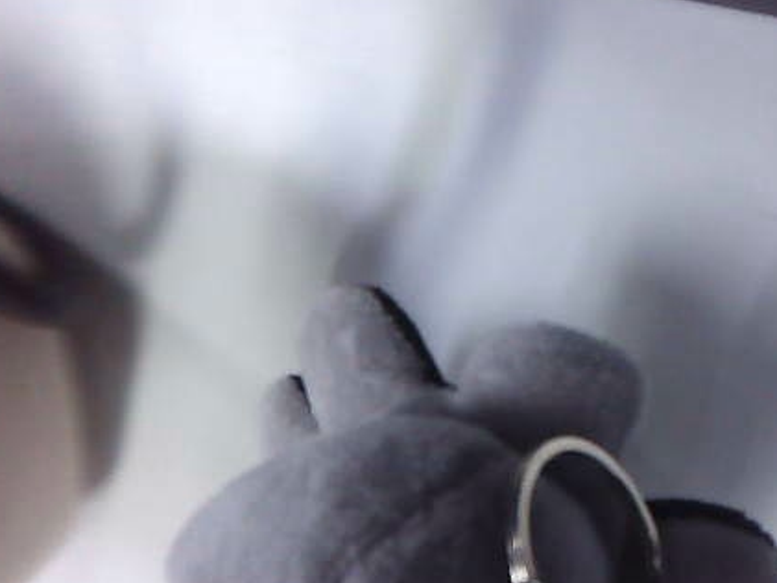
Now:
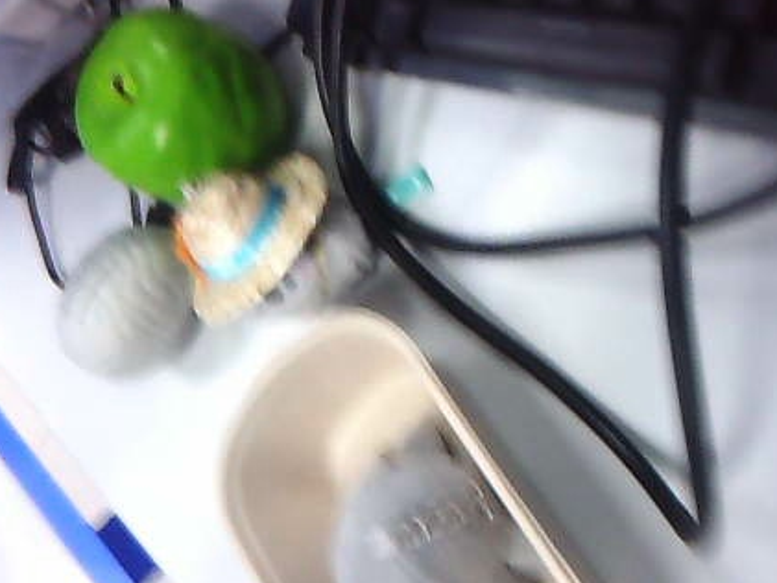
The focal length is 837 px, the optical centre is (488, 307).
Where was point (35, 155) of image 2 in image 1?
out of view
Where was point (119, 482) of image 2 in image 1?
out of view
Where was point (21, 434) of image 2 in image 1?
out of view
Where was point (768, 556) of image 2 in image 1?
[263, 316]
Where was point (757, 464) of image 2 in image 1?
[203, 183]
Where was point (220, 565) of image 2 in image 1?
out of view
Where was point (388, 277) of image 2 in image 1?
out of view
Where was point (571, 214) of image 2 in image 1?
out of view
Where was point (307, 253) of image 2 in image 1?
out of view
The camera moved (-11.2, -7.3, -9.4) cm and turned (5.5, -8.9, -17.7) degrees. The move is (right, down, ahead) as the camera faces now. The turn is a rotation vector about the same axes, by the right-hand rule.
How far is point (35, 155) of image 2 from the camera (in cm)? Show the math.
Match in image 1: out of view, so can't triangulate
Estimated depth ≈ 46.8 cm
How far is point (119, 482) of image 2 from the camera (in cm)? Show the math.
Match in image 1: out of view, so can't triangulate
Estimated depth ≈ 43.3 cm
